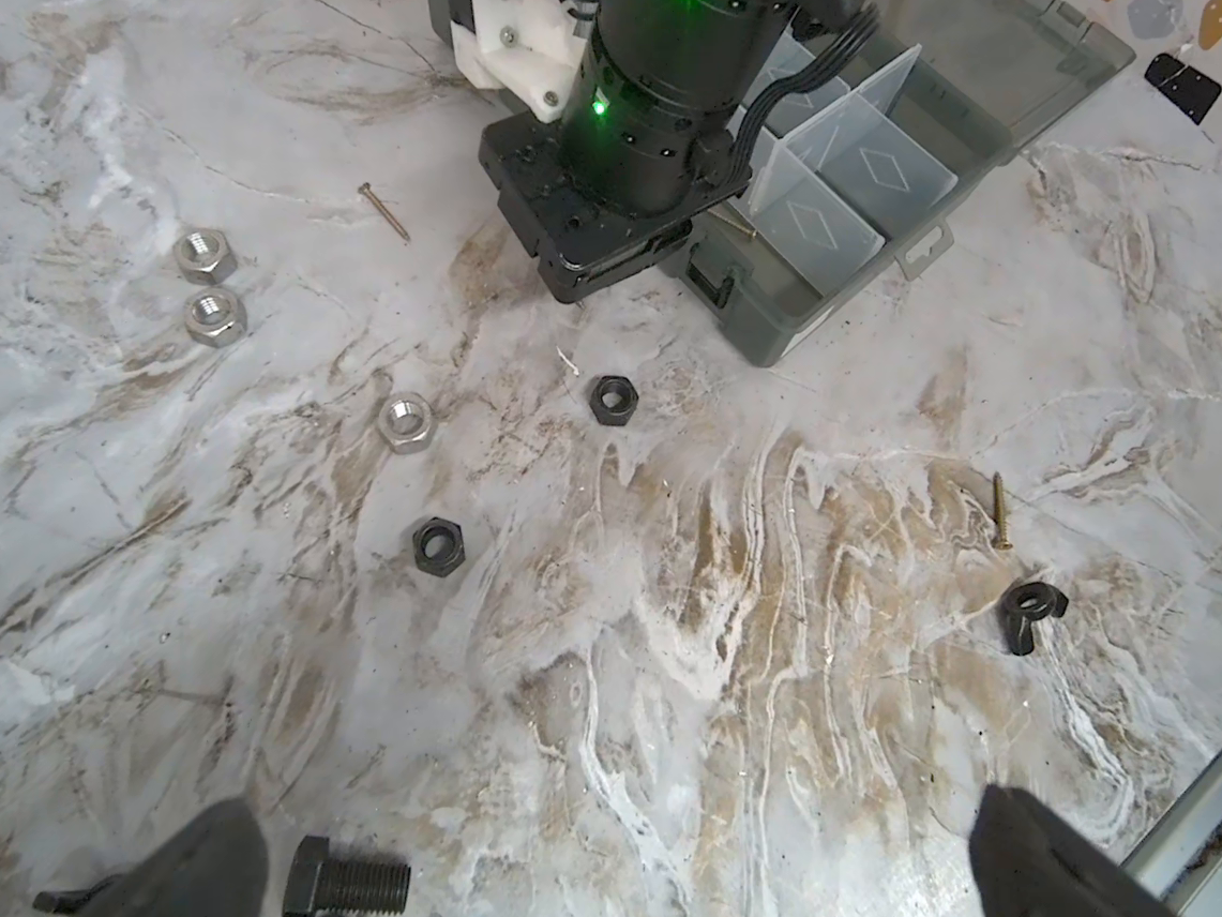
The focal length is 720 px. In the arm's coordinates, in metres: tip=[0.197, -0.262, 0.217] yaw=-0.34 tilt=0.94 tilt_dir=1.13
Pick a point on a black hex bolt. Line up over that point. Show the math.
Black hex bolt: pixel (326, 886)
Where the gripper would land: (540, 837)
Gap right in the picture: about -0.072 m
Gap up in the picture: about -0.014 m
Picture right, in the arm's axes = (cos(yaw), sin(yaw)) = (cos(-0.34), sin(-0.34)) = (0.943, -0.333)
Picture up, in the arm's axes = (-sin(yaw), cos(yaw)) = (0.333, 0.943)
Move = gap right * picture right + gap up * picture up = -0.072 * (0.943, -0.333) + (-0.014) * (0.333, 0.943) = (-0.073, 0.011) m
New position = tip + move = (0.197, -0.262) + (-0.073, 0.011) = (0.124, -0.251) m
Length of the move = sqrt((-0.073)^2 + 0.011^2) = 0.074 m
Lined up to begin with (within 0.02 m)? 0.074 >= 0.02, so no
